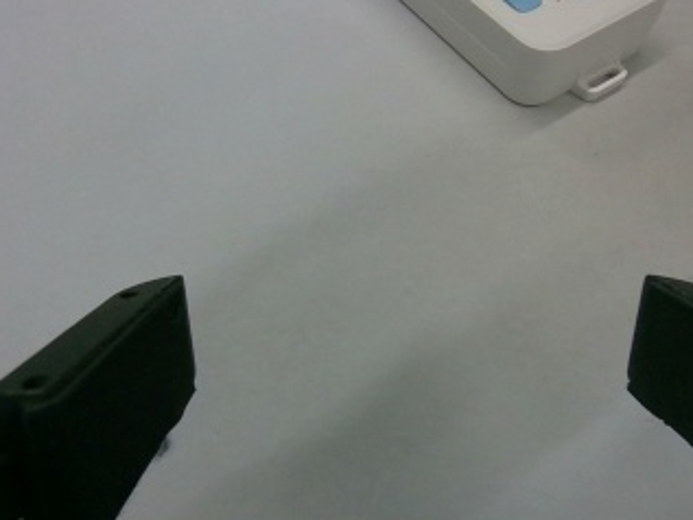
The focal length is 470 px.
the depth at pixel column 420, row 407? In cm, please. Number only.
13.8
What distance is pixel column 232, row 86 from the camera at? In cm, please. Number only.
21.3
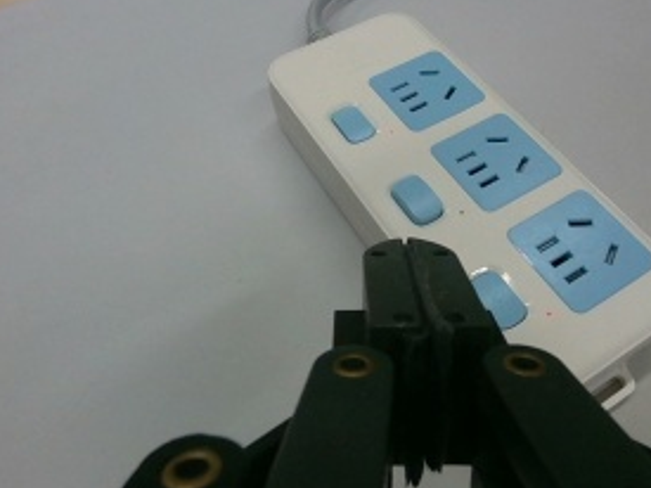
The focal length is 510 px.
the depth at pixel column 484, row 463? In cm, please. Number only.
7.2
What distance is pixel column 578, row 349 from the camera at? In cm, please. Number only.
14.0
